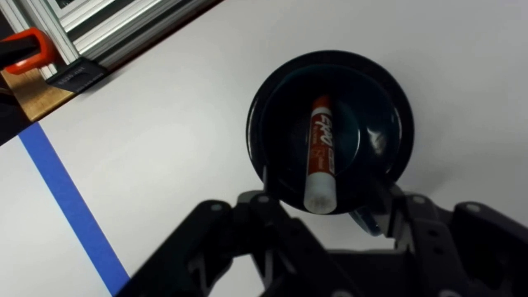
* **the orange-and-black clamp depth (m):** 0.25
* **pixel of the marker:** (321, 151)
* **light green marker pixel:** Not visible
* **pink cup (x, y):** Not visible
